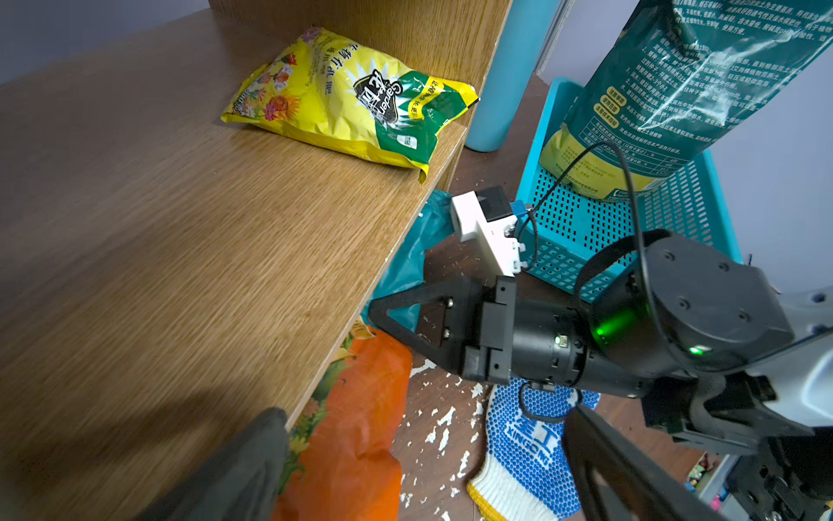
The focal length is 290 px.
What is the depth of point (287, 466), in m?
0.157
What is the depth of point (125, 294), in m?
0.132
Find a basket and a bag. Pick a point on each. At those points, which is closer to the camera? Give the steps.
Basket: at (582, 223), depth ~ 46.6 cm
Bag: at (336, 96), depth ~ 18.1 cm
Compare the depths: 18.1 < 46.6
Answer: bag
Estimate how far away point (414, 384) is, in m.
0.299
